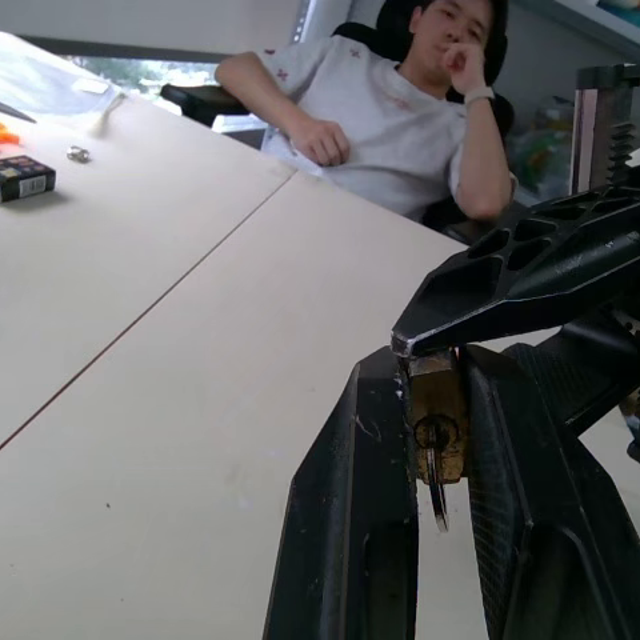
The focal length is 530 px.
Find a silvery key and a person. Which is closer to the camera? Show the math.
Silvery key: pixel (434, 490), depth ≈ 9.3 cm
Person: pixel (396, 107), depth ≈ 103.0 cm
Depths: 9.3 < 103.0
Closer: silvery key
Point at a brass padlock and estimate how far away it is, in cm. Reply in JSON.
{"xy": [436, 406], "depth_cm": 8.8}
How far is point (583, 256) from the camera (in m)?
0.102
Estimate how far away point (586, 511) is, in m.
0.062
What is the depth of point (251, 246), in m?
0.440
